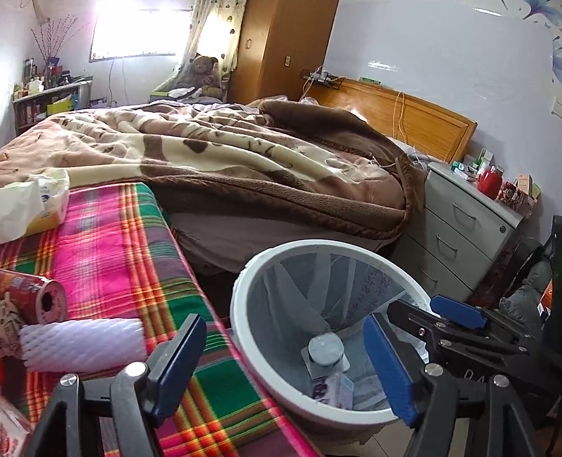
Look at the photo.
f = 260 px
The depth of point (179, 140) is 0.682m.
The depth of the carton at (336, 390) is 0.248m.
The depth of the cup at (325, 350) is 0.302m.
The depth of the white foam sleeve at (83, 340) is 0.132m.
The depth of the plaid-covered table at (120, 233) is 0.278m.
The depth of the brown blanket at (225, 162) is 0.653m.
